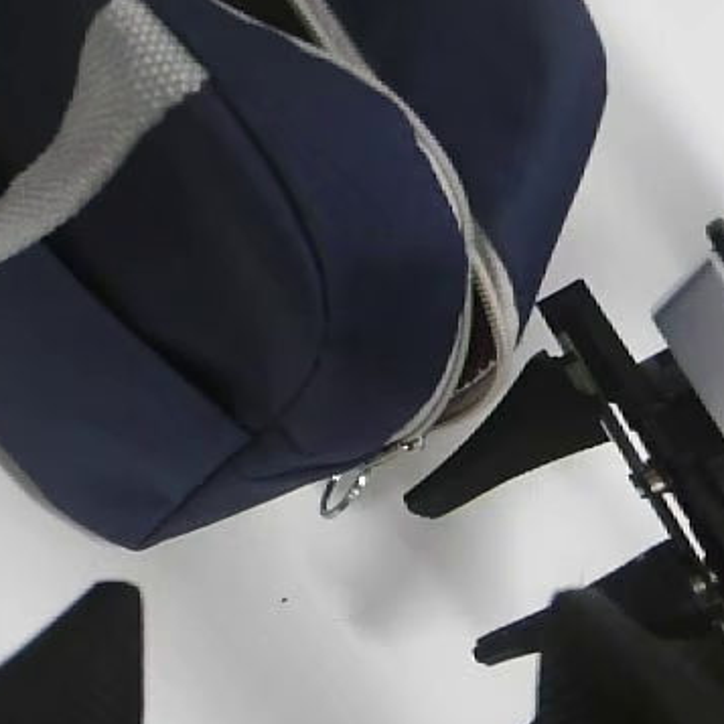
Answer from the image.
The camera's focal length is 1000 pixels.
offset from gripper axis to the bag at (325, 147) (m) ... left by 0.004, up by 0.056
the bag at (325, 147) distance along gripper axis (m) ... 0.067
